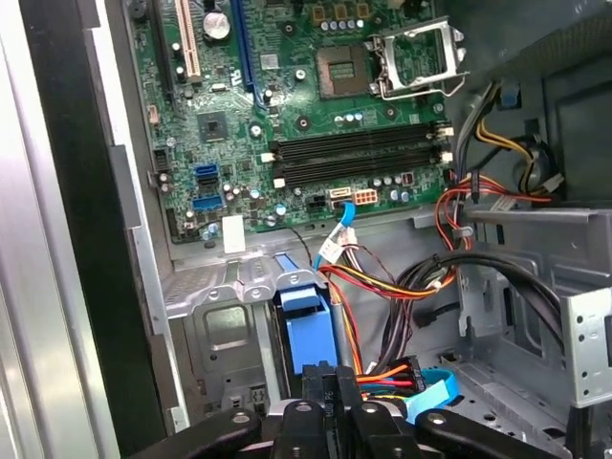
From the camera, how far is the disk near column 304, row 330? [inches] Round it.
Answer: 7 inches
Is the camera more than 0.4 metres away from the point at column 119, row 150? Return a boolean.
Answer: False
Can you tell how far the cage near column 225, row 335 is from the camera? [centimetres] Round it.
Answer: 33 centimetres
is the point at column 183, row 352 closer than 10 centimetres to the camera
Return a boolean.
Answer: False
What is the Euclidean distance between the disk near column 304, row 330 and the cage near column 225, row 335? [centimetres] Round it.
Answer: 17 centimetres
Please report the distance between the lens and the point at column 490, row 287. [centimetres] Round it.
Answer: 30 centimetres
